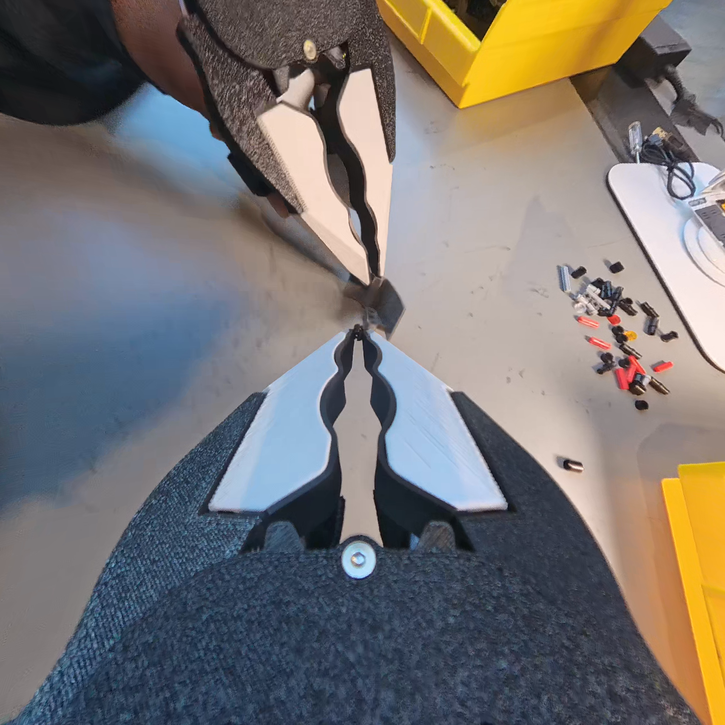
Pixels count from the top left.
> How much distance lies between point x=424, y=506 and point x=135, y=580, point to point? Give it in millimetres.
It comes to 55 millimetres.
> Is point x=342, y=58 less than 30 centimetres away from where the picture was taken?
Yep
